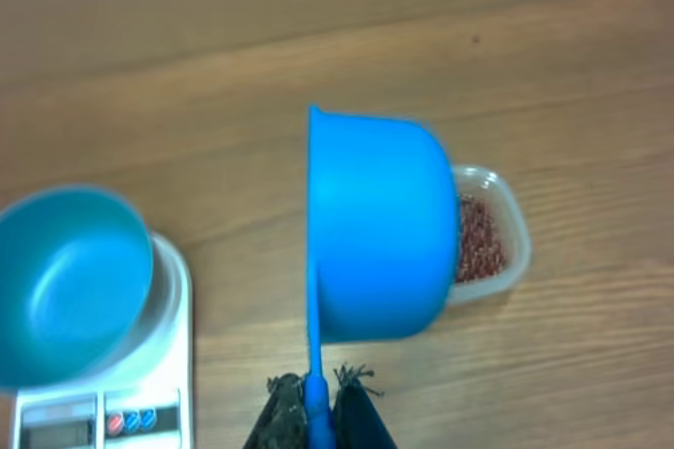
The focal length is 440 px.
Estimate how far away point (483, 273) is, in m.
0.373
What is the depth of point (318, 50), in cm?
55.9
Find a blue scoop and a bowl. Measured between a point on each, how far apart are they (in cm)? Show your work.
Blue scoop: at (381, 242), depth ≈ 10.0 cm
Bowl: at (46, 295), depth ≈ 40.0 cm
Gap across the image ≈ 28.2 cm
Depth gap = 40.0 - 10.0 = 30.0 cm
Total distance = √(gap across the image² + depth gap²) = √(28.2² + 30.0²) = 41.2 cm
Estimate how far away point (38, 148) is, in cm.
52.4
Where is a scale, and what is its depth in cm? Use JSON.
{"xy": [102, 425], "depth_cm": 37.0}
